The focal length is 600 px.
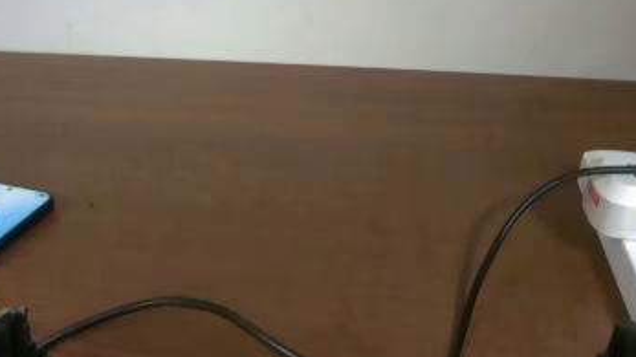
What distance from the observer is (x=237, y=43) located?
2.067 ft

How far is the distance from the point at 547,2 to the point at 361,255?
349 mm

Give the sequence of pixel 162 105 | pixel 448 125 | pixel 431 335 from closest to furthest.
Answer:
1. pixel 431 335
2. pixel 448 125
3. pixel 162 105

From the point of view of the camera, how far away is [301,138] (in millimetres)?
500

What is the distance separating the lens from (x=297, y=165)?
0.464m

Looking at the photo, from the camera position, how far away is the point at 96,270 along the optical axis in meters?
0.366

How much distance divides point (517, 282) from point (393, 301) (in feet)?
0.251

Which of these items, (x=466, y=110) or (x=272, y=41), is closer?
(x=466, y=110)

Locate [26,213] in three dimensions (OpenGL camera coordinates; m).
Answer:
(-0.193, -0.023, -0.398)

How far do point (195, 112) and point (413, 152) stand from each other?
20.2 centimetres

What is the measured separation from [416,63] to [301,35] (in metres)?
0.125

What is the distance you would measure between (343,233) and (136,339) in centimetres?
14.2

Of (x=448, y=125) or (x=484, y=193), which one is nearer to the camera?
(x=484, y=193)

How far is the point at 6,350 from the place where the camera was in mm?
88

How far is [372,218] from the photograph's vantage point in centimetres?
40.7

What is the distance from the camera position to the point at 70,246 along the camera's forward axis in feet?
1.261

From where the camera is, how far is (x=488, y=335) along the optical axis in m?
0.321

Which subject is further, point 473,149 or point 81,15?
point 81,15

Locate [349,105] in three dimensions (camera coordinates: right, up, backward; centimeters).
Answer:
(2.9, 6.9, -55.0)

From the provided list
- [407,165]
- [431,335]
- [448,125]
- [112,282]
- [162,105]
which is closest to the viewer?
[431,335]

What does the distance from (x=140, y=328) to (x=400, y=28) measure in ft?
1.318

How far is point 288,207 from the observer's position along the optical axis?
417 millimetres

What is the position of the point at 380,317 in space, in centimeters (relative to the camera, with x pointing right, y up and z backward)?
(3.4, -7.5, -33.2)
